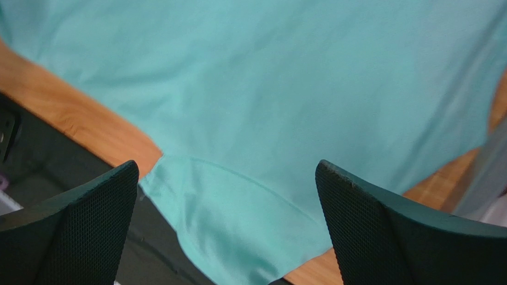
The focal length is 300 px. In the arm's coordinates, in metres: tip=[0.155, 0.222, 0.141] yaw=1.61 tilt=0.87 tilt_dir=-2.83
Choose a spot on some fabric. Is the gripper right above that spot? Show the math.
Fabric: at (279, 65)
Spot straight below the gripper: (274, 138)
Offset right in the image ≈ 0.005 m
Offset up in the image ≈ 0.066 m
Image right, in the arm's axes = (cos(yaw), sin(yaw)) = (cos(1.61), sin(1.61)) = (-0.039, 0.999)
Image up, in the arm's axes = (-sin(yaw), cos(yaw)) = (-0.999, -0.039)
Move = offset right * image right + offset up * image up = 0.005 * (-0.039, 0.999) + 0.066 * (-0.999, -0.039) = (-0.066, 0.002) m
New position = tip + move = (0.155, 0.222) + (-0.066, 0.002) = (0.089, 0.224) m
Length of the move = sqrt((-0.066)^2 + 0.002^2) = 0.066 m
Lined up (within 0.02 m)? 0.066 >= 0.02, so no
